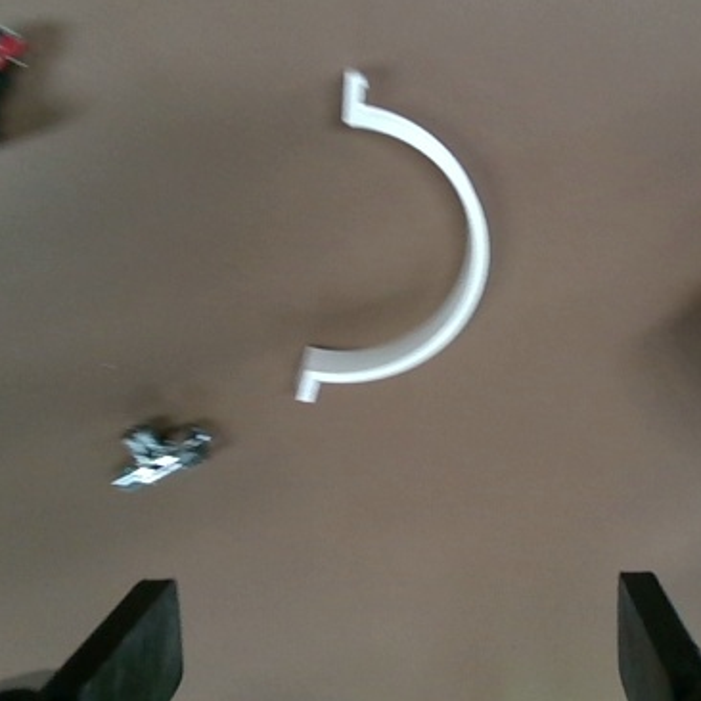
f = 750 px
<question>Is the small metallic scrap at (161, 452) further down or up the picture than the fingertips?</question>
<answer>up</answer>
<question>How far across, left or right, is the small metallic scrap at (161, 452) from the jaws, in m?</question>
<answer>left: 0.168 meters</answer>
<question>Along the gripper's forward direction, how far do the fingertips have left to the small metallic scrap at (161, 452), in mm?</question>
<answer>288 millimeters</answer>
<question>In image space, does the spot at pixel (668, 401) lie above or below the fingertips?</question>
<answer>above</answer>
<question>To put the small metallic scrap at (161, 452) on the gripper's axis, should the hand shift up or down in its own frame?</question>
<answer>down</answer>
